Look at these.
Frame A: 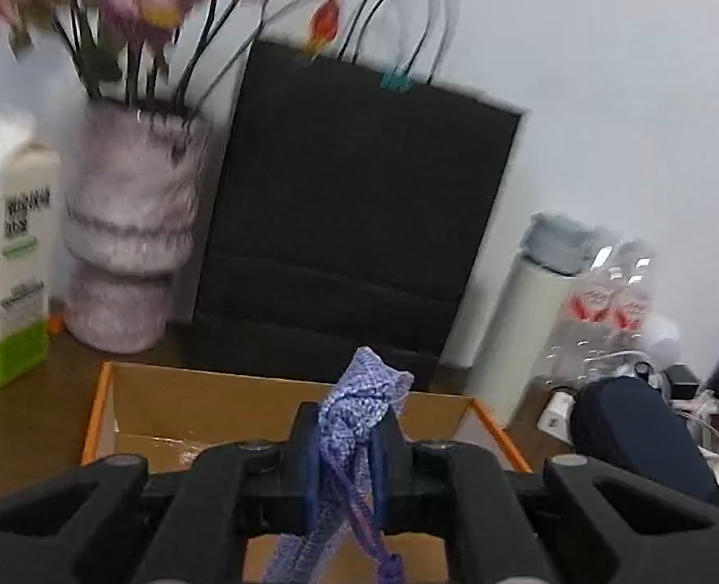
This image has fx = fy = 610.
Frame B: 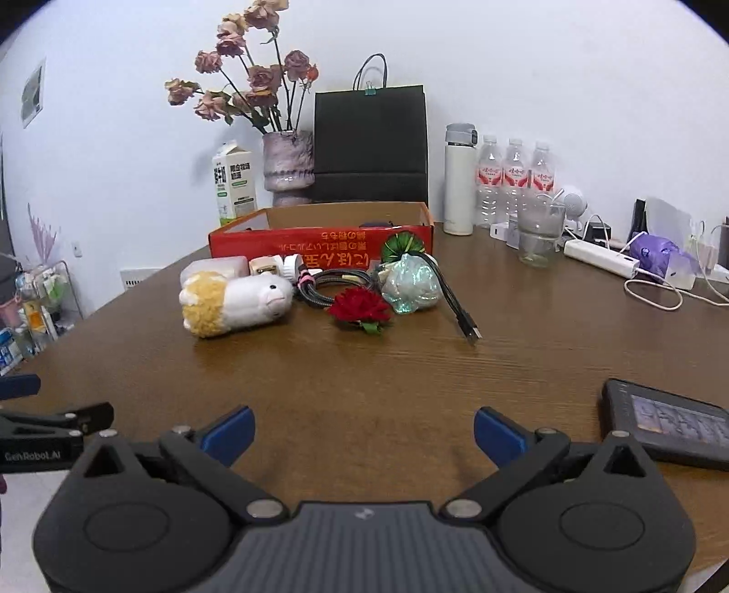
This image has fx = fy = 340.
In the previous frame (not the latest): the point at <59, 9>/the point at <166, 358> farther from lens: The point at <166, 358>
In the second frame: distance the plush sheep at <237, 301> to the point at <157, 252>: 1.03 m
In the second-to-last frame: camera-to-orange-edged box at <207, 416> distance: 0.49 m
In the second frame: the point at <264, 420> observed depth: 0.23 m
